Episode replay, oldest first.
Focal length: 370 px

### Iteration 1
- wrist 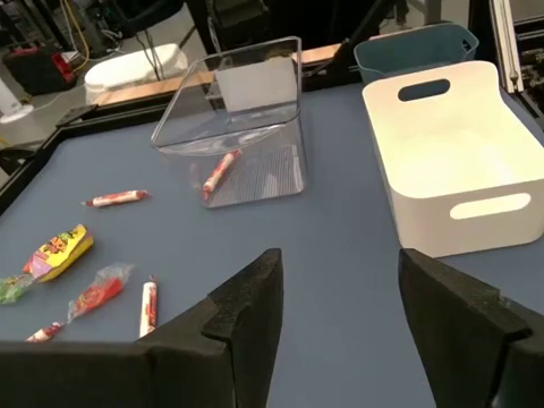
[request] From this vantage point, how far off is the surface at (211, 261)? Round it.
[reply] The range from the camera to the surface at (211, 261) is 15 in.
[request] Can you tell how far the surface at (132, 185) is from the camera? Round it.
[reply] Seen from the camera, the surface at (132, 185) lies at a depth of 21 in.
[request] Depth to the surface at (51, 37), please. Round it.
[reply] Judging by eye, the surface at (51, 37) is 160 in from the camera.
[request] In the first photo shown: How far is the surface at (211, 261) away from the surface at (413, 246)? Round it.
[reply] The surface at (413, 246) lies at a distance from the surface at (211, 261) of about 8 in.

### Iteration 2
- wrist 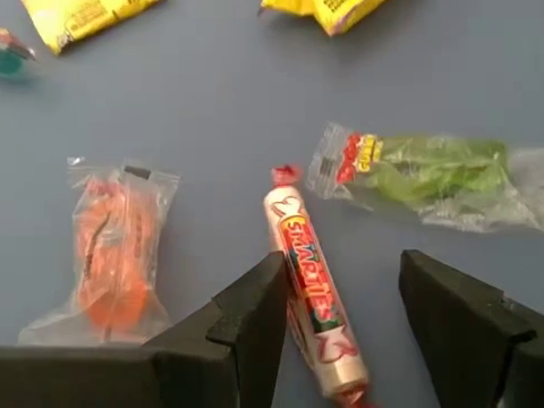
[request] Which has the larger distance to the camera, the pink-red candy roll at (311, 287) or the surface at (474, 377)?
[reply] Out of the pink-red candy roll at (311, 287) and the surface at (474, 377), the one further from the camera is the pink-red candy roll at (311, 287).
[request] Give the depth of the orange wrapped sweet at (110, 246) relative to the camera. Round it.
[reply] The range from the camera to the orange wrapped sweet at (110, 246) is 5 in.
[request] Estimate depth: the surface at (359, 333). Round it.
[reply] The range from the camera to the surface at (359, 333) is 4 in.

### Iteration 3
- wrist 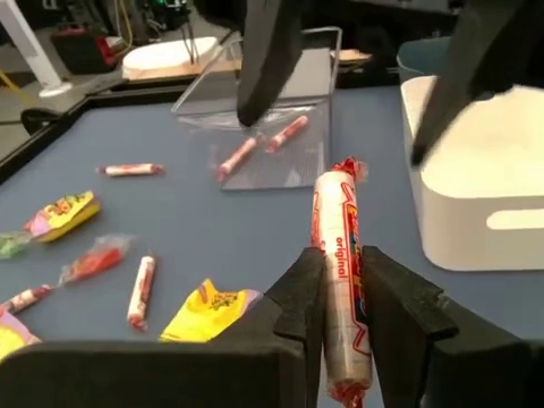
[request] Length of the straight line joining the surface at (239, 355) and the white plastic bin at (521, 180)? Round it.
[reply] The distance separating the surface at (239, 355) and the white plastic bin at (521, 180) is roughly 15 in.
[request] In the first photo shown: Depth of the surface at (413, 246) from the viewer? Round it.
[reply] The surface at (413, 246) appears at a camera distance of 12 in.

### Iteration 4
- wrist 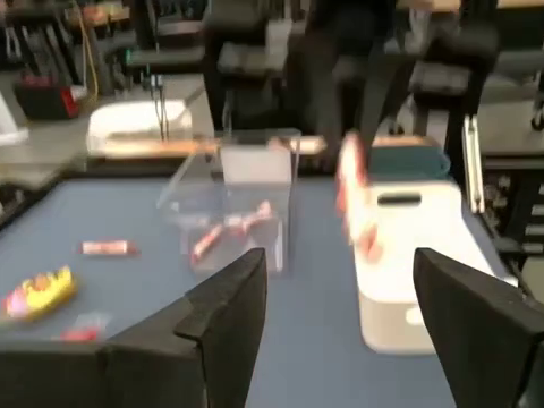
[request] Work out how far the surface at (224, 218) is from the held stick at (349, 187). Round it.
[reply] The straight-line distance between the surface at (224, 218) and the held stick at (349, 187) is 9 in.
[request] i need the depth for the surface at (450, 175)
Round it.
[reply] From where the picture was taken, the surface at (450, 175) is about 23 in away.
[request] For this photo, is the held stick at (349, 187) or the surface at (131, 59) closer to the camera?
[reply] Measured from the camera, the closer of the held stick at (349, 187) and the surface at (131, 59) is the held stick at (349, 187).
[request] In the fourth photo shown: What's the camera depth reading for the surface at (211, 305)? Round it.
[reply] The distance between the camera and the surface at (211, 305) comes out to 3 in.
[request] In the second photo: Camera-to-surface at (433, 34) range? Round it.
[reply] From where the picture was taken, the surface at (433, 34) is about 6 in away.
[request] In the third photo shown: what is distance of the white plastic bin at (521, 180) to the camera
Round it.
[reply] The range from the camera to the white plastic bin at (521, 180) is 13 in.
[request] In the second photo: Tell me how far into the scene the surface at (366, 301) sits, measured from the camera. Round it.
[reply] The surface at (366, 301) has a depth from the camera of 4 in.
